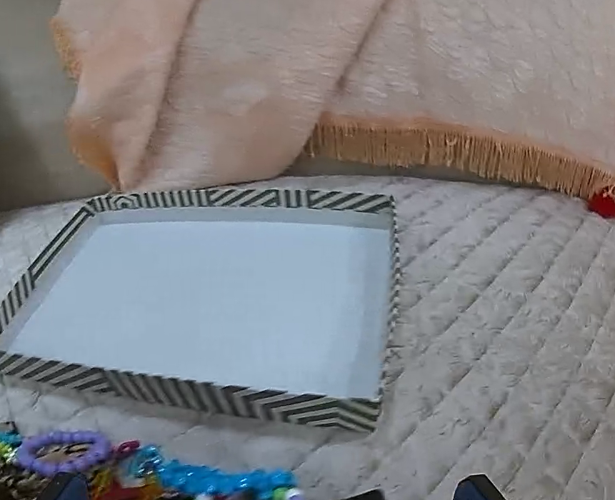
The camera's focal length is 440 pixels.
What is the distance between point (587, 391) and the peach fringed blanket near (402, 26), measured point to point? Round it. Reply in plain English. approx 38 cm
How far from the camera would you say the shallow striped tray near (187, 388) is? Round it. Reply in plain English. Somewhere near 25 cm.
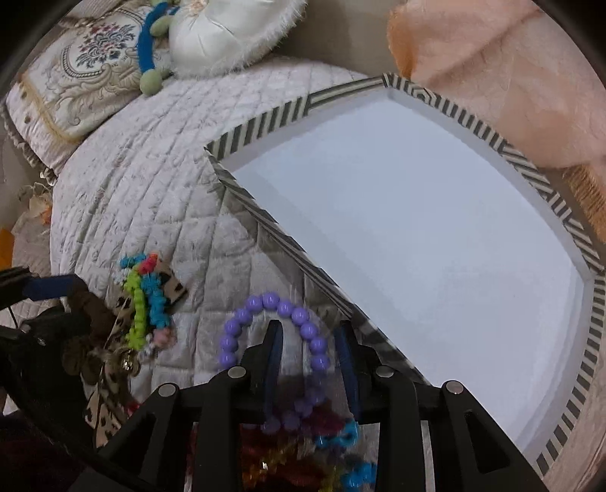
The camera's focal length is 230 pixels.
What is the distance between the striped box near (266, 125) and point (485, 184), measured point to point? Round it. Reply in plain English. approx 19 cm
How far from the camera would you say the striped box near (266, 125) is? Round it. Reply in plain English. Somewhere near 16 cm.
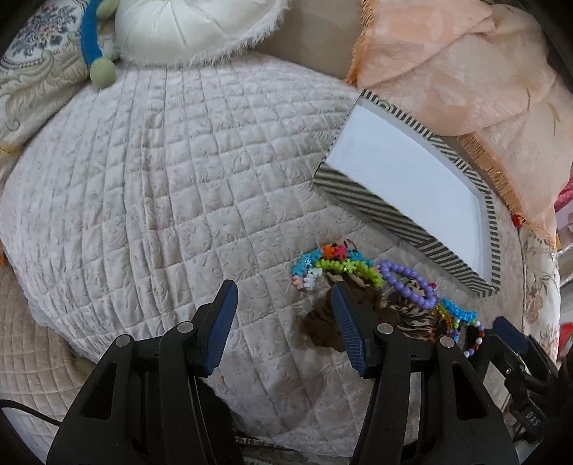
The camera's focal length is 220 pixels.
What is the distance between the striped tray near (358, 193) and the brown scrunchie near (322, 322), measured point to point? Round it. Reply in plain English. approx 13 cm
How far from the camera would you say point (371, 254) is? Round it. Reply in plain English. Somewhere near 22 cm.
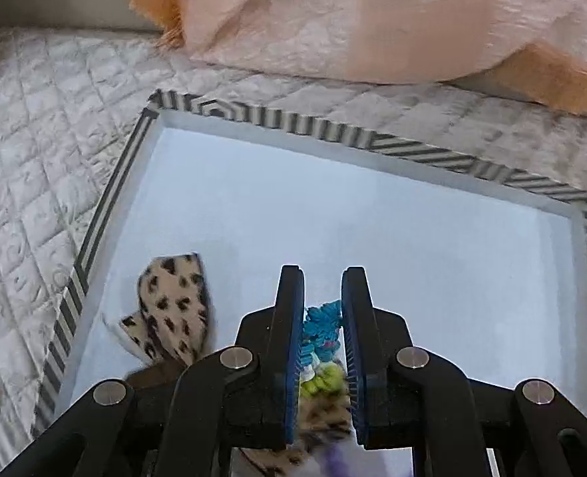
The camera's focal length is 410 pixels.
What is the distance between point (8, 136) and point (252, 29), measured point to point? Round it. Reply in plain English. approx 22 cm
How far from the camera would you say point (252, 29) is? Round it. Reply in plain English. Somewhere near 29 cm.
